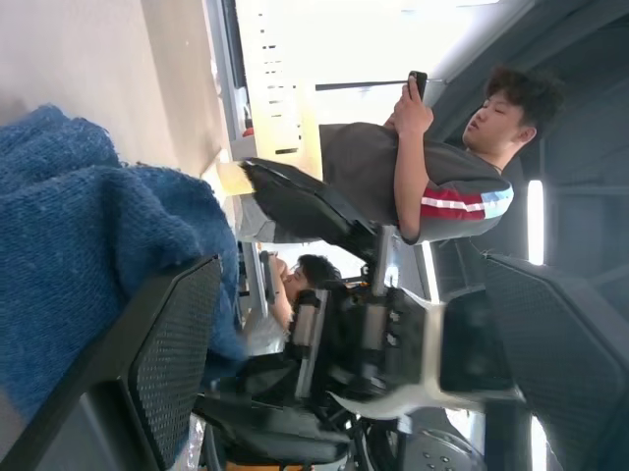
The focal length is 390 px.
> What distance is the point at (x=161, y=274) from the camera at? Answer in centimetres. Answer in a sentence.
From where the picture was taken, the point at (x=161, y=274) is about 8.2 cm away.
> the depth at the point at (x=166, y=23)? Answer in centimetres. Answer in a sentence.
From the lens, the point at (x=166, y=23) is about 29.2 cm away.
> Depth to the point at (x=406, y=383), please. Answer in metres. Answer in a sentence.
Measured from the camera, the point at (x=406, y=383) is 0.156 m away.
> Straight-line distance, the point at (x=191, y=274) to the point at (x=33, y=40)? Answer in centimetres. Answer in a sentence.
Between the point at (x=191, y=274) and the point at (x=33, y=40), the distance is 9.8 cm.
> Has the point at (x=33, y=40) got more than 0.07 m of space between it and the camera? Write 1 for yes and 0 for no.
1
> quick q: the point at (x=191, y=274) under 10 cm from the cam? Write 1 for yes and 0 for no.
1
